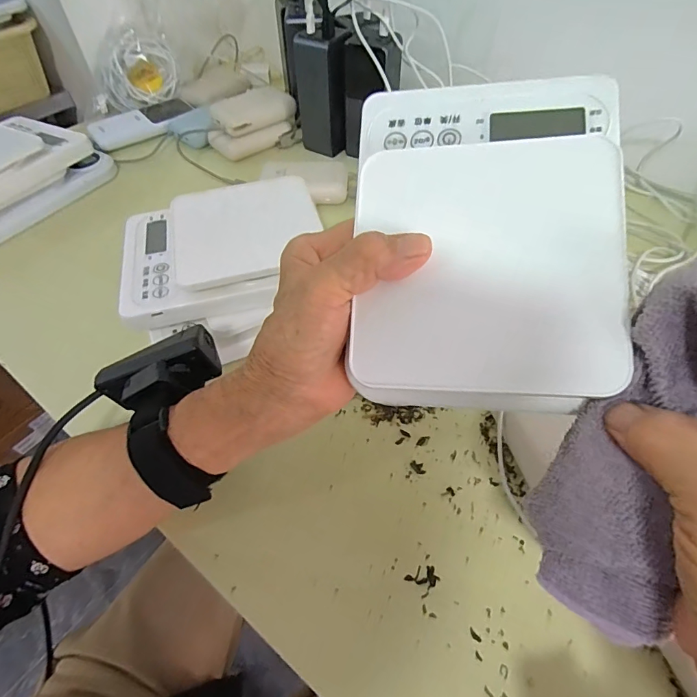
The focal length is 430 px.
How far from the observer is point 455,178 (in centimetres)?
21.3

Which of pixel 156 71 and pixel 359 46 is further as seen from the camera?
pixel 156 71

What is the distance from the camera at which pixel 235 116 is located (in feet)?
1.800

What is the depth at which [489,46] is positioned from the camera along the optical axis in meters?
0.552

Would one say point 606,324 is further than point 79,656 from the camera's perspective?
No

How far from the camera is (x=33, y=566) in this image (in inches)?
10.01

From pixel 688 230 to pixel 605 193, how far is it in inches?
14.77

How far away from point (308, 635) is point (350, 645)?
0.025 meters

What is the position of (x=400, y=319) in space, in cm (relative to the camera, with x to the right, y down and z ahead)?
(2.5, -1.4, 20.8)

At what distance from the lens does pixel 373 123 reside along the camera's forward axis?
9.68 inches

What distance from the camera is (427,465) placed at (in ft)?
1.005

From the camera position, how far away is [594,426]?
191 mm

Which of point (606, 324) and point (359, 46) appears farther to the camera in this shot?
point (359, 46)

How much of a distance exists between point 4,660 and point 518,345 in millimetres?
1219

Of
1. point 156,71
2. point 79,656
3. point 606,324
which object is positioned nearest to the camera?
point 606,324

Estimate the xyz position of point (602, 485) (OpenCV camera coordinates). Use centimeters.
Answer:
(10.7, 5.7, 18.0)

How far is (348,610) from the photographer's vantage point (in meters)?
0.255

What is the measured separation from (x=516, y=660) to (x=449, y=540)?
0.068 meters

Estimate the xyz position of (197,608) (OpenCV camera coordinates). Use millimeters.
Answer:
(-171, 294, 488)

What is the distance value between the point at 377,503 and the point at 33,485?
21.1 centimetres

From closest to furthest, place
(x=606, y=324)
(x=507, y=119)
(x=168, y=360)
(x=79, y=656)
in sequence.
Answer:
(x=606, y=324) < (x=507, y=119) < (x=168, y=360) < (x=79, y=656)

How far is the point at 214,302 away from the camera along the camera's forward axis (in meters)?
0.347

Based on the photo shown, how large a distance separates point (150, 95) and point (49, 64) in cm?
19.6
